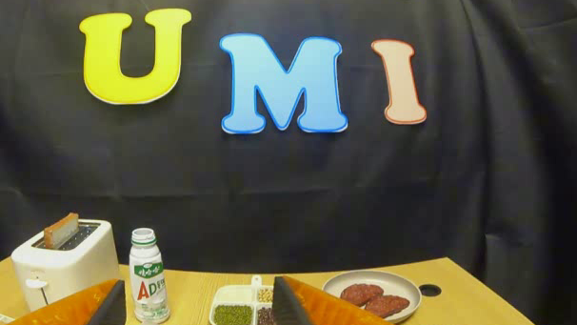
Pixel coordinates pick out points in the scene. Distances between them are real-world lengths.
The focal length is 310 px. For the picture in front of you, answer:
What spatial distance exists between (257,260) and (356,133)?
477 mm

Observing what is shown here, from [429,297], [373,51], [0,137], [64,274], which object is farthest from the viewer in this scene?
[373,51]

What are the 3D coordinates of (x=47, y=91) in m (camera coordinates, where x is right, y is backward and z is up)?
(-0.641, -0.641, 0.229)

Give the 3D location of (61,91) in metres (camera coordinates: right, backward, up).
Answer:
(-0.596, -0.655, 0.229)

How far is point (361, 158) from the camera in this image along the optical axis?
33.85 inches

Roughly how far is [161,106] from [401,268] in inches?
28.53

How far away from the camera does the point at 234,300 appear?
0.477 m

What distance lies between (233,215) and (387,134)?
505mm

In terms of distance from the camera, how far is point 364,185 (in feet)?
2.822

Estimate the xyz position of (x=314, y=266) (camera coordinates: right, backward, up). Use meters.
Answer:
(0.086, -0.836, -0.330)

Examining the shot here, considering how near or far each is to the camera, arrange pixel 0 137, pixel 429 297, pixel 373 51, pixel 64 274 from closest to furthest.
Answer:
1. pixel 64 274
2. pixel 429 297
3. pixel 0 137
4. pixel 373 51

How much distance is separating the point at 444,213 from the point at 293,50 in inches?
28.99

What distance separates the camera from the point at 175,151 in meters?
0.745

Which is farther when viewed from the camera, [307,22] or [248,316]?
[307,22]

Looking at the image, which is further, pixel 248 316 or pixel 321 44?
pixel 321 44

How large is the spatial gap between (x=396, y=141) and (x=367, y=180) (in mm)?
162

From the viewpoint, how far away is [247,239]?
0.793 metres

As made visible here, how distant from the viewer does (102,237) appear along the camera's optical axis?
44.2 cm

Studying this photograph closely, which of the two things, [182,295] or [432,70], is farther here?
[432,70]

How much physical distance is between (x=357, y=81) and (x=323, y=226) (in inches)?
18.61

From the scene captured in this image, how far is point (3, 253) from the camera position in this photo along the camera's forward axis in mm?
607

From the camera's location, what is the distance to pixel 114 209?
27.83 inches

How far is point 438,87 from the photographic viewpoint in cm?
93.4
